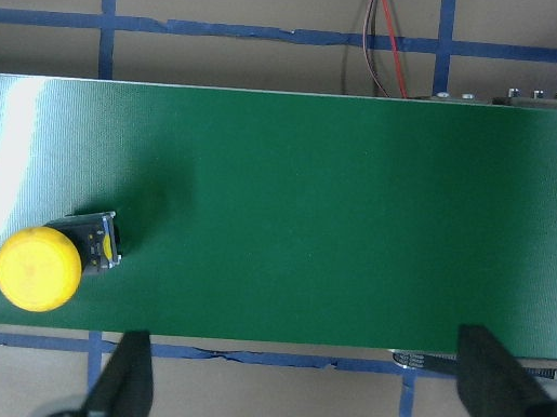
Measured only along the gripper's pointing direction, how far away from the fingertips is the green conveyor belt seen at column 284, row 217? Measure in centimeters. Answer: About 13.7 cm
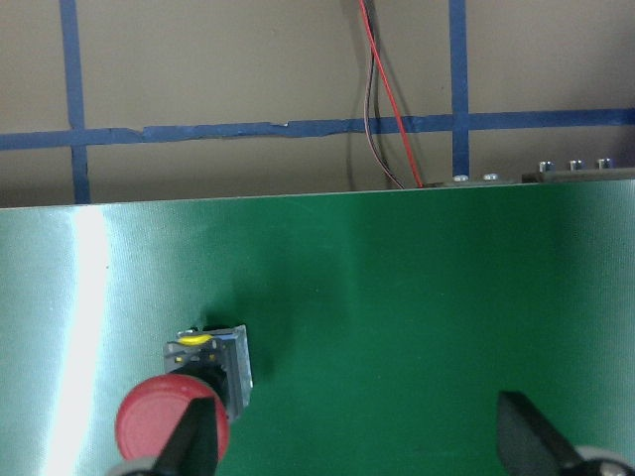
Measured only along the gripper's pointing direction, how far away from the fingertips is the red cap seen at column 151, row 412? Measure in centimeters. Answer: About 1.2 cm
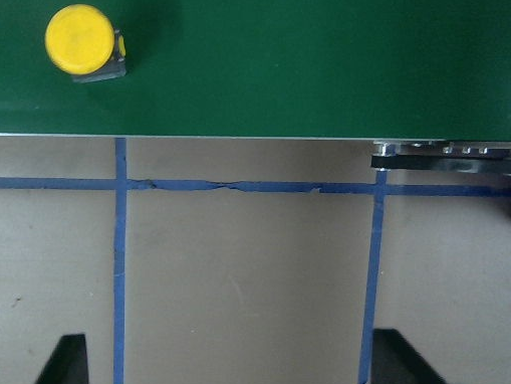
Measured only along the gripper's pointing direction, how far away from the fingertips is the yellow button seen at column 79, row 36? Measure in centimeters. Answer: About 12.4 cm
